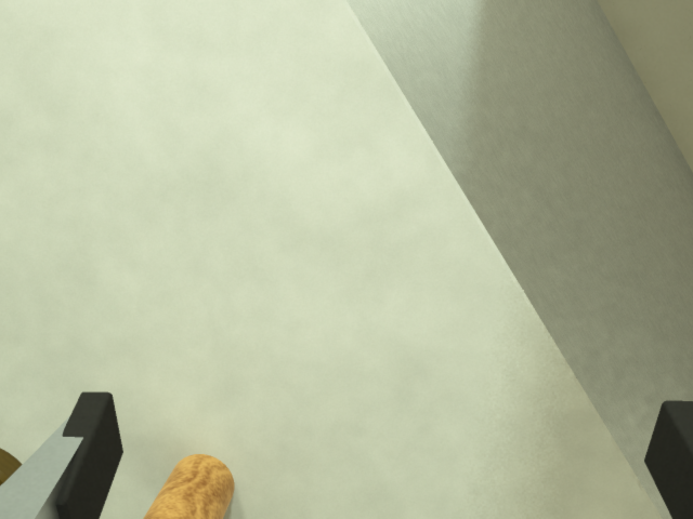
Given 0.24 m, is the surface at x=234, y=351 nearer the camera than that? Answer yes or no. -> No.
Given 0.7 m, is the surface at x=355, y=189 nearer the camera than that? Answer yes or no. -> Yes.
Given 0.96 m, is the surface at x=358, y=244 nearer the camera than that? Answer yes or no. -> Yes.
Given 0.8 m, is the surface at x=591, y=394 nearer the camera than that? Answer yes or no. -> No.
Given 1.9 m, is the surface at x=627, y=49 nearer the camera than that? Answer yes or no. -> Yes.
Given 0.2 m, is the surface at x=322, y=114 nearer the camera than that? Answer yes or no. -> No.
